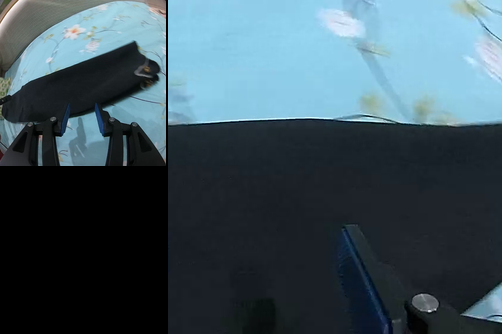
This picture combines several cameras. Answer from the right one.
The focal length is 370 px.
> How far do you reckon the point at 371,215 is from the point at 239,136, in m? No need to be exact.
0.09 m.
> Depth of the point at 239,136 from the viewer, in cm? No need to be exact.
20 cm.
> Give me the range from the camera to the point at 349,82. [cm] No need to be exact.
26 cm.
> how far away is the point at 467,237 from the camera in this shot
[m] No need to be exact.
0.24 m.
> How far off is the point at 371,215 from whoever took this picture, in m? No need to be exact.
0.21 m.
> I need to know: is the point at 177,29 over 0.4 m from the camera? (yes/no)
No.
